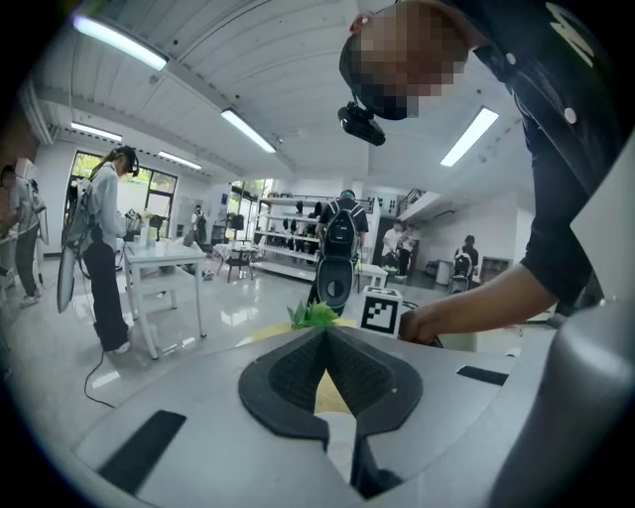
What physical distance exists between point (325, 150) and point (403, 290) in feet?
11.47

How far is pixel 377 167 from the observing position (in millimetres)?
3020

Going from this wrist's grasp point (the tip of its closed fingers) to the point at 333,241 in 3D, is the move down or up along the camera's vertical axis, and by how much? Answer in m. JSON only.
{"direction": "up", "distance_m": 0.163}

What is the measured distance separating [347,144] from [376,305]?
3.07 m

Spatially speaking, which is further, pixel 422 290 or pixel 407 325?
pixel 422 290

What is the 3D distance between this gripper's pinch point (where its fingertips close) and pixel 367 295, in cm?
13.2

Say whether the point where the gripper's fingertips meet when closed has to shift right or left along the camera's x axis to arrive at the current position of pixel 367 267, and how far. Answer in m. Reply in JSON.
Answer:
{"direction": "right", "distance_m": 0.639}

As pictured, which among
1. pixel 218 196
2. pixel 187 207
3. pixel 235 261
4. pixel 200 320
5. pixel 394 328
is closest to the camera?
pixel 394 328

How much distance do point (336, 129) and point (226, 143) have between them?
2.38 metres

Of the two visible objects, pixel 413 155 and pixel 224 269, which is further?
pixel 224 269

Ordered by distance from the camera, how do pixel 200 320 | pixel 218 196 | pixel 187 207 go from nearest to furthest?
pixel 200 320
pixel 187 207
pixel 218 196

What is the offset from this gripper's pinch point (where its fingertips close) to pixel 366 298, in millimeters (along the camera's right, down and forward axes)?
(62, 17, 114)

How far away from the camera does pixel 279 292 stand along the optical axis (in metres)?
2.57

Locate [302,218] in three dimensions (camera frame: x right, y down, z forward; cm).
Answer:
(-42.2, -75.2, 320.4)

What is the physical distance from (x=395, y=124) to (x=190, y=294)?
387.2 cm

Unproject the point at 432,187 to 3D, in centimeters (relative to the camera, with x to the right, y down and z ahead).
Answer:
(261.6, -157.1, 291.6)

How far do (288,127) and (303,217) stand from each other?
1788 millimetres

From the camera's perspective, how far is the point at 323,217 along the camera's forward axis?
150.0 cm

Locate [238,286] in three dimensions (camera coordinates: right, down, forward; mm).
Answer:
(-1487, 594, 2463)

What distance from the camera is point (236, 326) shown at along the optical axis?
1403 mm

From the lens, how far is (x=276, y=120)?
1.93 m

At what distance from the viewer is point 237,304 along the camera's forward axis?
73.09 inches

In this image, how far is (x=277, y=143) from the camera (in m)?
2.60

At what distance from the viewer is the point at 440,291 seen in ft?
9.96

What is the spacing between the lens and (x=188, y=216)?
3959 millimetres

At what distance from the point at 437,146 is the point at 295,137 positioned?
98.28 inches
